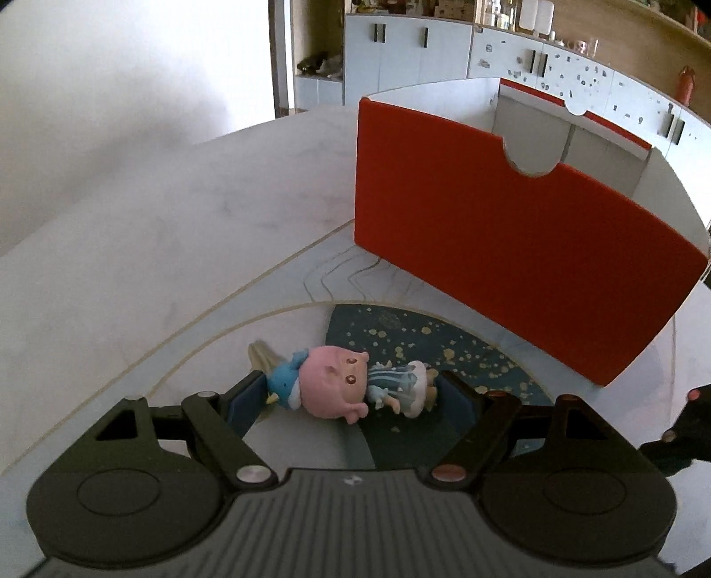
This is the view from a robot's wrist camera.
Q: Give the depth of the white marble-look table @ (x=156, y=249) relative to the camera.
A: I'd estimate 24.0 cm.
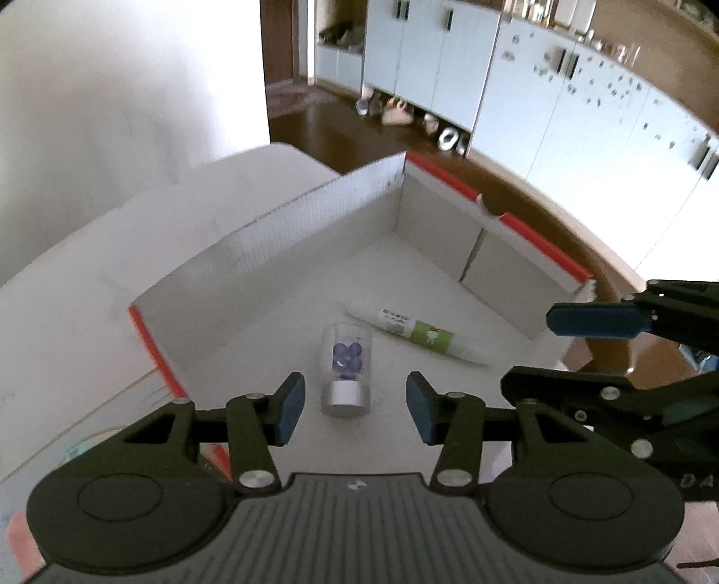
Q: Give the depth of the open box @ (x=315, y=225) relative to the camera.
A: I'd estimate 27.9 cm.
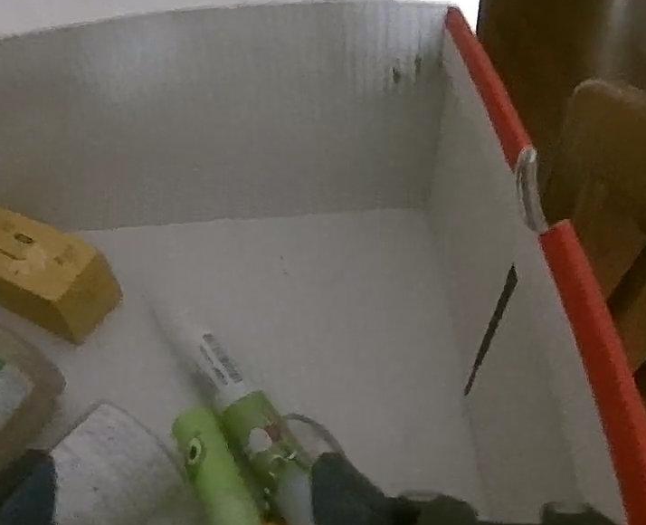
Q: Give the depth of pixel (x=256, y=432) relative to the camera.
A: I'd estimate 21.8 cm.
